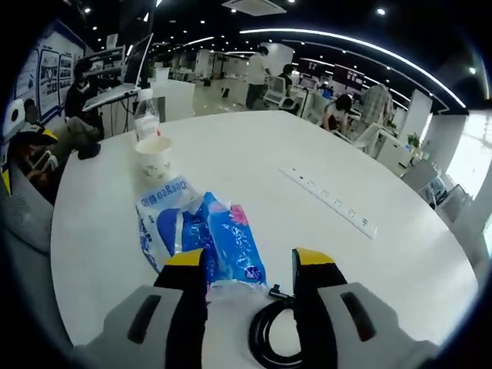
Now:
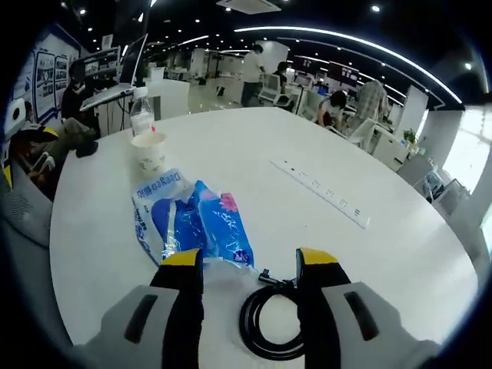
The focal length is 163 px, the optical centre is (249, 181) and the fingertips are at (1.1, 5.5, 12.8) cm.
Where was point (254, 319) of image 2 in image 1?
[264, 333]
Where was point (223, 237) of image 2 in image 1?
[233, 253]
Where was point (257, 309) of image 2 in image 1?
[267, 324]
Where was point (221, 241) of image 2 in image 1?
[232, 257]
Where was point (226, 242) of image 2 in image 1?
[237, 258]
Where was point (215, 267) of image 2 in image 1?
[228, 289]
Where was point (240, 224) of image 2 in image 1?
[251, 239]
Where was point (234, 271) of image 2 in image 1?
[246, 291]
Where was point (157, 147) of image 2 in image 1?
[162, 154]
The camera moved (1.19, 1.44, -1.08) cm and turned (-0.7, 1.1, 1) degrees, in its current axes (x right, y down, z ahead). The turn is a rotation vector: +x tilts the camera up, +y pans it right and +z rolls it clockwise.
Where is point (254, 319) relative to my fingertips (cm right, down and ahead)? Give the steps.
Match in image 1: (264, 333)
Lens distortion: too large to triangulate
Depth ~ 13.5 cm
Right of the camera ~ 0.7 cm
Down from the camera ~ 15.6 cm
Offset = (right, down, depth) - fingertips = (0.7, 15.6, 13.5) - (1.1, 5.5, 12.8) = (-0.4, 10.1, 0.7) cm
Would closing now pinch that exact spot? no
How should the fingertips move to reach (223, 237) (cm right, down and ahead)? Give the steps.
Match in image 1: (233, 253)
Lens distortion: too large to triangulate
Depth ~ 18.6 cm
Right of the camera ~ -3.1 cm
Down from the camera ~ 6.8 cm
Offset = (right, down, depth) - fingertips = (-3.1, 6.8, 18.6) - (1.1, 5.5, 12.8) = (-4.2, 1.3, 5.8) cm
Would closing now pinch that exact spot? no
